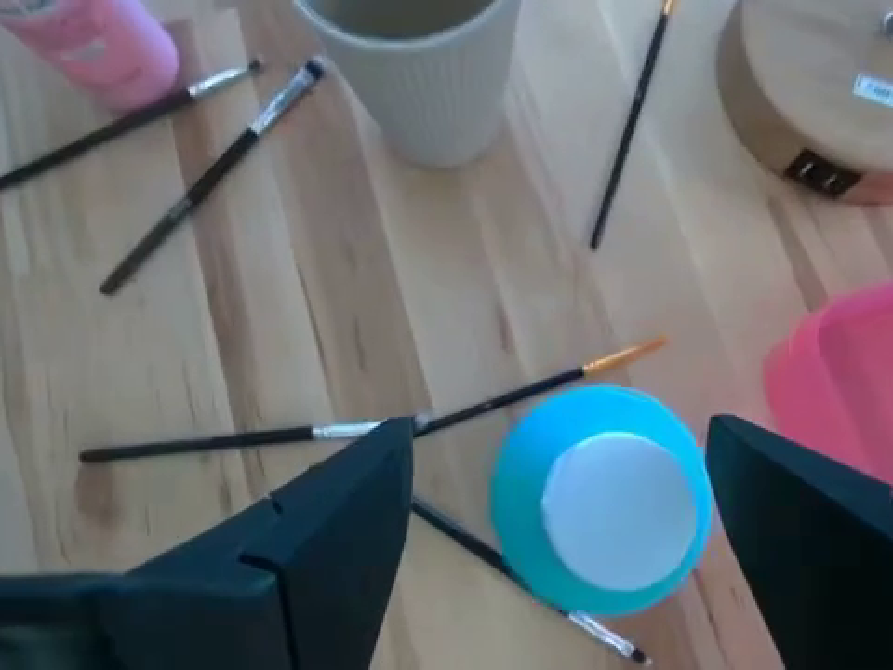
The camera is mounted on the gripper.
the thin paintbrush near (207, 86) vertical misalignment, end effector frame (inches; use signs: + is down): -2.6
TCP delta to the white cap (inches; use signs: + is right and down and forward): (0.3, 0.4, -0.3)
gripper advance to level with the thin paintbrush near (207, 86) (inches): 9.0
the pink bottle near (99, 38) forward distance from tips along the approach axis (inches): 7.3
L/R offset from the jaws to the thin paintbrush near (207, 86) (inches; count right as positive): -6.5
